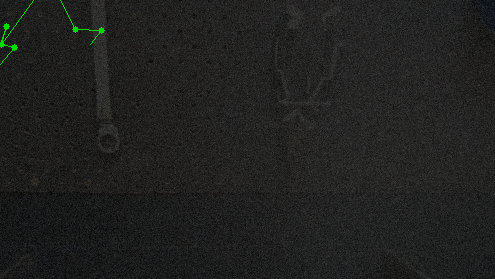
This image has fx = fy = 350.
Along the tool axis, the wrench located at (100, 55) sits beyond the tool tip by 22.6 centimetres.
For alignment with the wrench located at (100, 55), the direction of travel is left.
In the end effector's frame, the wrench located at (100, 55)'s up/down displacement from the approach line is 0.7 centimetres up.
